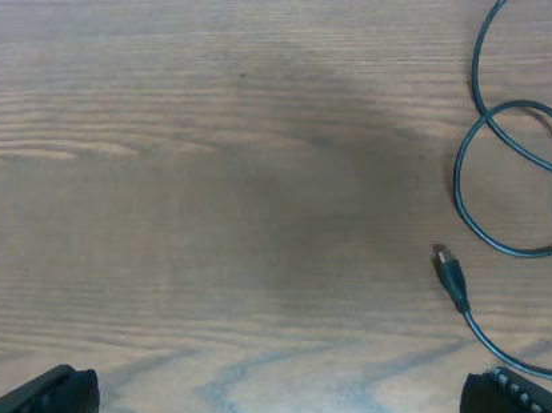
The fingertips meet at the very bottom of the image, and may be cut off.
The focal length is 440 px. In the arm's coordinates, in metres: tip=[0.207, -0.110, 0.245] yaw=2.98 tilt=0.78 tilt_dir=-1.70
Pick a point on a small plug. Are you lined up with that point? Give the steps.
Small plug: at (447, 265)
Spot straight below the gripper: (291, 387)
Error right in the picture ~ 0.126 m
Error up in the picture ~ 0.095 m
Picture right, in the arm's axes = (cos(yaw), sin(yaw)) = (cos(2.98), sin(2.98)) = (-0.987, 0.161)
Picture up, in the arm's axes = (-sin(yaw), cos(yaw)) = (-0.161, -0.987)
Move = error right * picture right + error up * picture up = 0.126 * (-0.987, 0.161) + 0.095 * (-0.161, -0.987) = (-0.140, -0.073) m
New position = tip + move = (0.207, -0.110) + (-0.140, -0.073) = (0.067, -0.183) m
Distance to move = sqrt((-0.140)**2 + (-0.073)**2) = 0.158 m
Lined up (within 0.02 m)? 0.158 >= 0.02, so no
